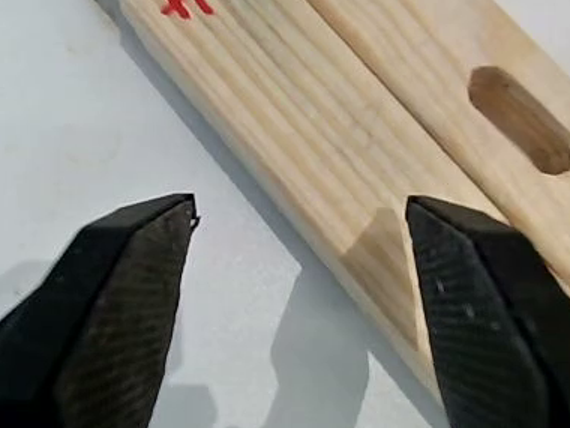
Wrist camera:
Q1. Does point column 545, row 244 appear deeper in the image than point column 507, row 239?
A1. Yep

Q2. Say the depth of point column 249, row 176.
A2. 12.5 centimeters

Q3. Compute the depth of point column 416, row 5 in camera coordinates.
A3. 11.6 centimeters

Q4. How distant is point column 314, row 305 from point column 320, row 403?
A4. 2.3 centimeters

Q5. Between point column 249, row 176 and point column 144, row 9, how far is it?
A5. 4.9 centimeters

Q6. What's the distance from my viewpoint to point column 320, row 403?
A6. 11.4 centimeters

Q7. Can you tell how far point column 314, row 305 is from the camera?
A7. 11.9 centimeters

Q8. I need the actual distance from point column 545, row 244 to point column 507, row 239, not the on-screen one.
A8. 4.3 centimeters

